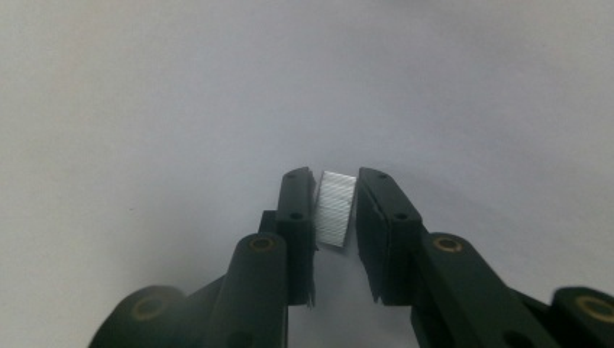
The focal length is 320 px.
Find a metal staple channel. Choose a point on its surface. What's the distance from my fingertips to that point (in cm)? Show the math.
Where the fingertips would meet: pixel (331, 191), depth ~ 11.2 cm
Metal staple channel: pixel (338, 184), depth ~ 9.4 cm
Forward = object depth - fingertip depth = 9.4 - 11.2 = -1.8 cm
Right of the fingertips ~ 0.1 cm
Down from the fingertips ~ -0.3 cm
Total distance = sqrt(forward**2 + right**2 + down**2) = sqrt((-1.8)**2 + 0.1**2 + (-0.3)**2) = 1.8 cm
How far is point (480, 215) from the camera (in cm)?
10.8
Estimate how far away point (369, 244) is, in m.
0.08
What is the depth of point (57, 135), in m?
0.14
